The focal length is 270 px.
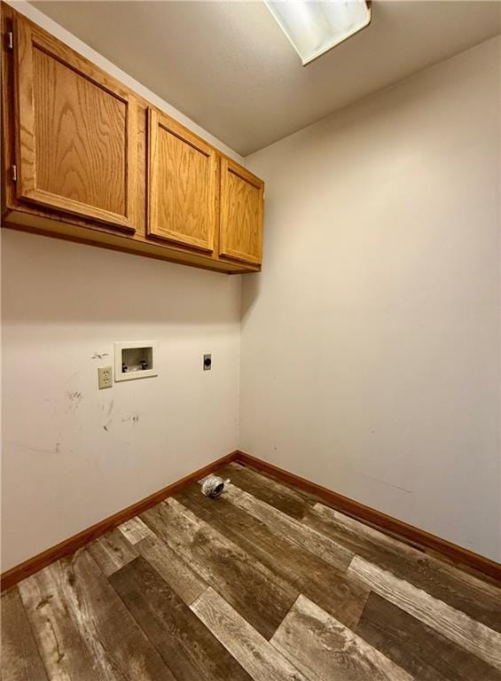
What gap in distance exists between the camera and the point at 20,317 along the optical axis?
1216 mm

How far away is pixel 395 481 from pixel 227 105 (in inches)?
101

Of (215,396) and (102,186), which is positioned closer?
(102,186)

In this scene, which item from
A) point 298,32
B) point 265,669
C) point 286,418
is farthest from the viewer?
point 286,418

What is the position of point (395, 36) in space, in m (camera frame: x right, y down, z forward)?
(0.69, -1.44, 1.28)

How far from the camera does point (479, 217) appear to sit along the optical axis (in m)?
1.34

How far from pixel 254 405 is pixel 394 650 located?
1515 mm

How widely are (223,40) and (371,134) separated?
95 centimetres

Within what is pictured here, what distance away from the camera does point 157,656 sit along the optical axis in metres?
0.99

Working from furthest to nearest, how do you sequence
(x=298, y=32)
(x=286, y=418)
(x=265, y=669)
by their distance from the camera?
(x=286, y=418), (x=298, y=32), (x=265, y=669)

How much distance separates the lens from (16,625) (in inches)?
42.2

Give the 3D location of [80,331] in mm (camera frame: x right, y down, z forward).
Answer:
(-892, -49, 1412)

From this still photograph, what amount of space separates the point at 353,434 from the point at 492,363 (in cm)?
85

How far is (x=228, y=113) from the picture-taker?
1.79 m

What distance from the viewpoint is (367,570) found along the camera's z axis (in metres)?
1.36

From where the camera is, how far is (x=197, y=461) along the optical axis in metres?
2.10

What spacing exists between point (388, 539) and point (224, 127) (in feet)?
9.47

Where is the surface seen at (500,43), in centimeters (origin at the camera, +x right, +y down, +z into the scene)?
(118, -140, 127)

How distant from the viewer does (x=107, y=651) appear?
0.99m

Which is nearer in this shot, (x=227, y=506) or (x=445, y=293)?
(x=445, y=293)

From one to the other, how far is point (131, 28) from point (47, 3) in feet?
1.09

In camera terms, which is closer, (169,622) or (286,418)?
(169,622)

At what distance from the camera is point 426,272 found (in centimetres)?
148
